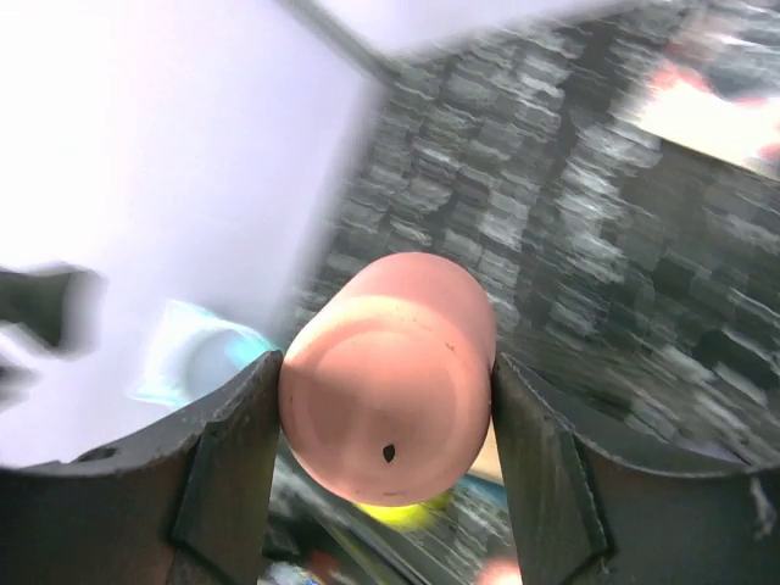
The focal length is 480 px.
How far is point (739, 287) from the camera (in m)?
0.412
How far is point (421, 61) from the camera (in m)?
0.868
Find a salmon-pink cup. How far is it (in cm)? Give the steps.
Position in the image: (385, 378)
Edge pixels: (282, 368), (488, 387)
Apparent size = √((488 − 282)² + (387 − 368)²) = 207 px
Actual size ≈ 5.7 cm
Depth = focal length × actual size ÷ apparent size = 480 × 5.7 ÷ 207 = 13.2 cm
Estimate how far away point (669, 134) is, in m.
0.473
